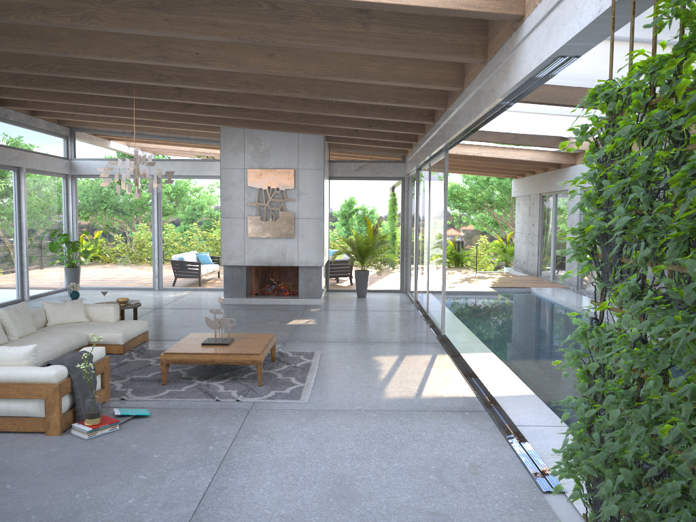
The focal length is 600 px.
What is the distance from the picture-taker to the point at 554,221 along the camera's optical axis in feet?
54.3

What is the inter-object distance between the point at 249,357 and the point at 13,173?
8.41m

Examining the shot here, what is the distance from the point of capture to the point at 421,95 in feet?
25.1

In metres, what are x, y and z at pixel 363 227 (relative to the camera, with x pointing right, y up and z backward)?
(0.37, 0.78, -14.04)

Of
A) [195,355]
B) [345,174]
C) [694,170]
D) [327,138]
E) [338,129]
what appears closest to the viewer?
[694,170]

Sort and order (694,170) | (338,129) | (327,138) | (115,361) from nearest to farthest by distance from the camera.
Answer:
1. (694,170)
2. (115,361)
3. (338,129)
4. (327,138)

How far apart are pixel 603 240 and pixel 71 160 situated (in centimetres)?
1367

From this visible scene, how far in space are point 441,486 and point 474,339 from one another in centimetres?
496

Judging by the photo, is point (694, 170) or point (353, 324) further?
point (353, 324)

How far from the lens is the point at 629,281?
2295 mm

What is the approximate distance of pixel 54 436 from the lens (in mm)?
4764

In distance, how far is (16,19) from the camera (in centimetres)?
532

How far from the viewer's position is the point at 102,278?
14.2 metres

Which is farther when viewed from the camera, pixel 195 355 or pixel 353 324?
pixel 353 324

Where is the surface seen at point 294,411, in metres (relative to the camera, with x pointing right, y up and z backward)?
(-0.48, -1.36, -5.43)

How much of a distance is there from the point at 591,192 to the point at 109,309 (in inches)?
280

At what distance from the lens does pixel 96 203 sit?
14.1m

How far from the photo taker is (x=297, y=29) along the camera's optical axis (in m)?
5.29

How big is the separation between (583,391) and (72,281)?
40.5 ft

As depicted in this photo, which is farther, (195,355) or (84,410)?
(195,355)

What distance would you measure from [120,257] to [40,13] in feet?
31.0

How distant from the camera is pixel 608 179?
269 centimetres

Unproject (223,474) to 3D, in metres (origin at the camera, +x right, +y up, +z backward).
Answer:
(-0.84, -1.45, -4.09)
